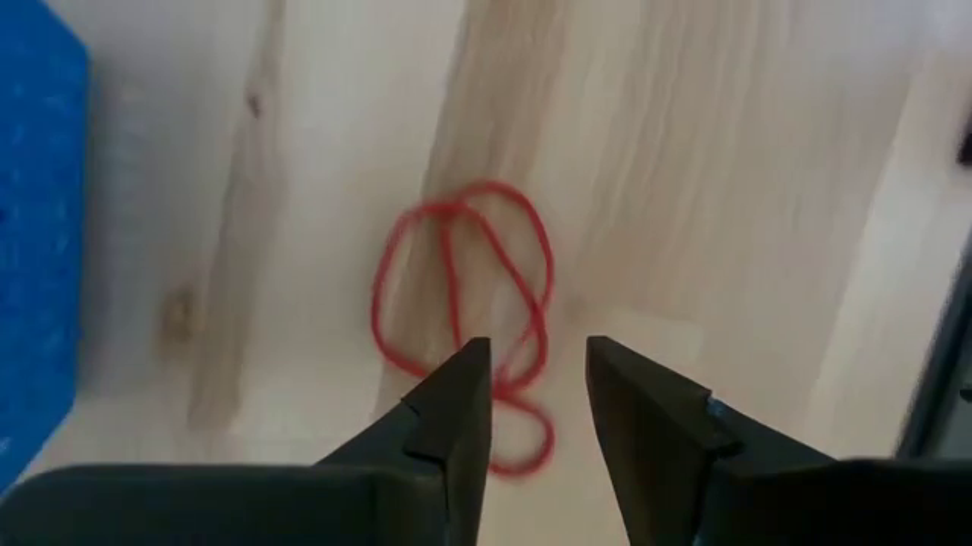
Input: How far off is the blue basket seen at 41,52 from the fingertips in each gripper direction?
Output: That's 0.094 m left, 0.064 m up and 0.003 m forward.
